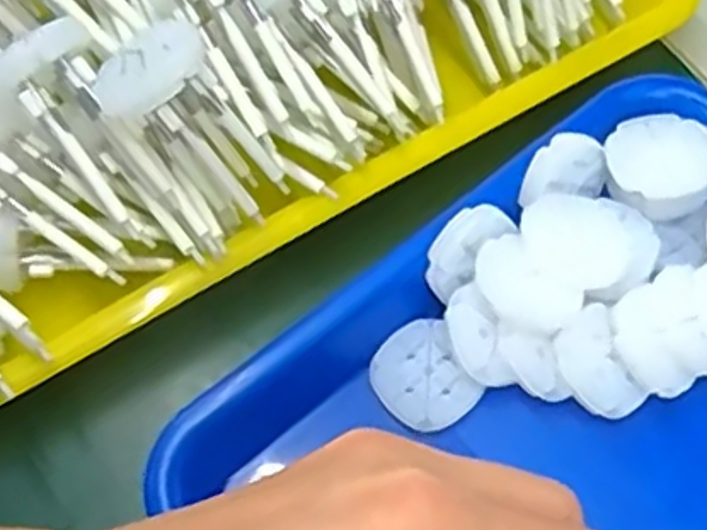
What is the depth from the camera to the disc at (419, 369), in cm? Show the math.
Edge pixels: (394, 332), (451, 426)
True size parallel to the image plane ≈ 3.6 cm
Apparent size = sqrt((451 - 394)^2 + (426 - 332)^2) = 110 px
Focal length ≈ 960 px
Depth = focal length * true size / apparent size = 960 * 3.6 / 110 = 31.4 cm
